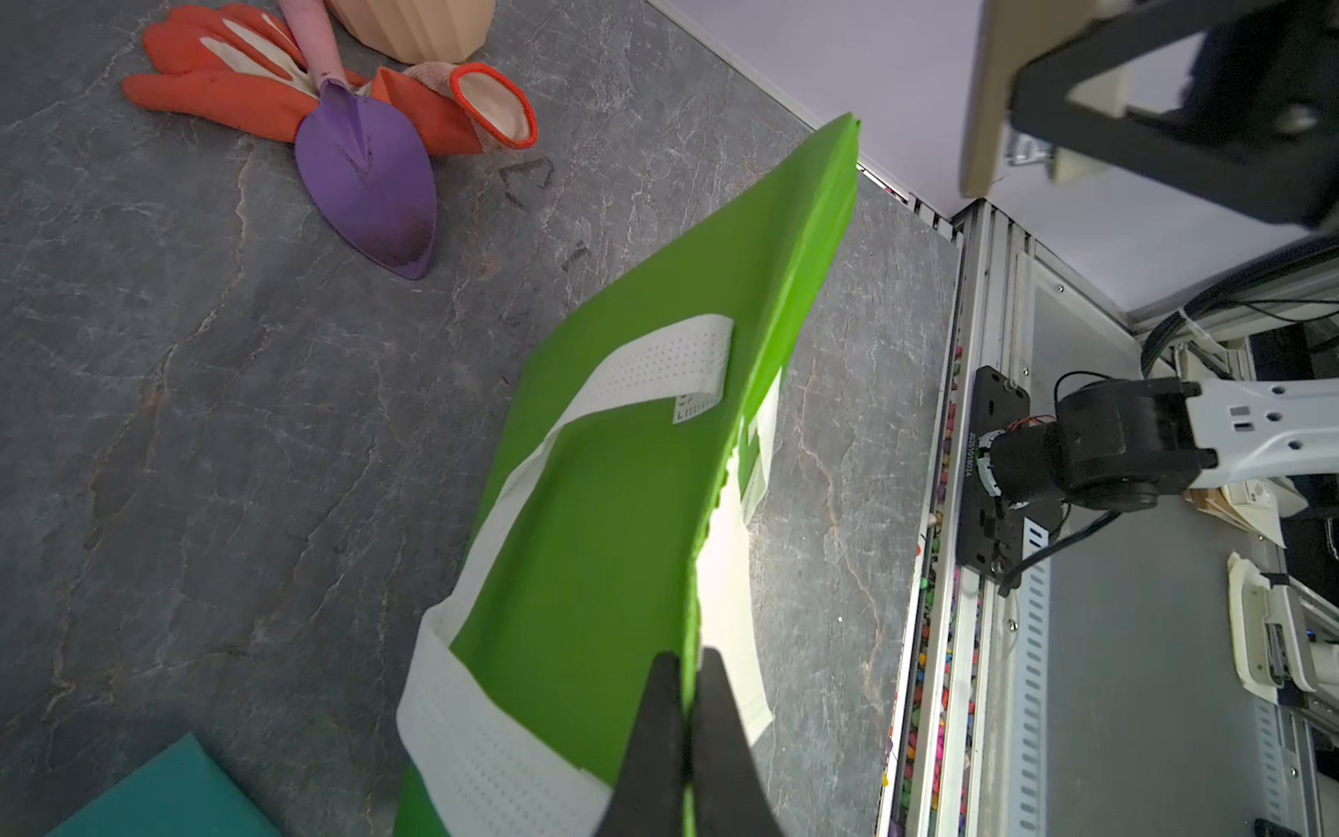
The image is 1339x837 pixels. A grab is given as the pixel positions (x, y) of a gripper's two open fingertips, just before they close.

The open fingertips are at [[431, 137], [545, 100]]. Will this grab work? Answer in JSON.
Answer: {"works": true}

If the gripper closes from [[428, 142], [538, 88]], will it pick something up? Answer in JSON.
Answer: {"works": true}

